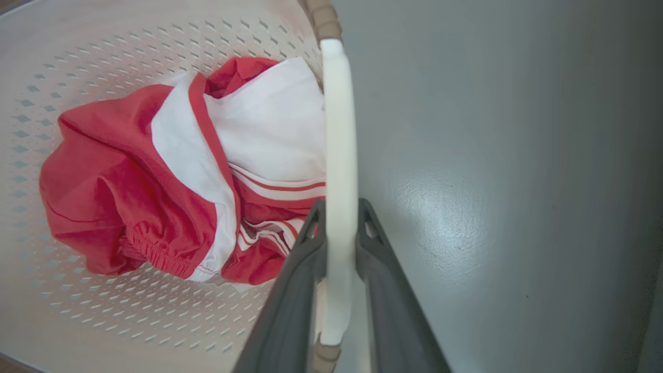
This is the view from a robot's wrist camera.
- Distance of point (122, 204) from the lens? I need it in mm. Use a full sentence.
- The distance between the camera and point (122, 204) comes out to 181 mm.
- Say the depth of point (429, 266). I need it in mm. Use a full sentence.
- From the lens, point (429, 266) is about 221 mm away.
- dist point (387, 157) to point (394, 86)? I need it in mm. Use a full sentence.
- The real-world distance between point (387, 157) and point (394, 86) is approximately 62 mm.
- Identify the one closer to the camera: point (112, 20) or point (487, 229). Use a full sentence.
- Looking at point (112, 20) and point (487, 229), what sits nearer the lens is point (112, 20).
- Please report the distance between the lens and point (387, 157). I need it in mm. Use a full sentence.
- The camera is separated from point (387, 157) by 224 mm.
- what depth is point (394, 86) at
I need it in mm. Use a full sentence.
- The camera is separated from point (394, 86) by 220 mm.
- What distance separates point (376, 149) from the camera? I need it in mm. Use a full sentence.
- The distance between the camera and point (376, 149) comes out to 225 mm.
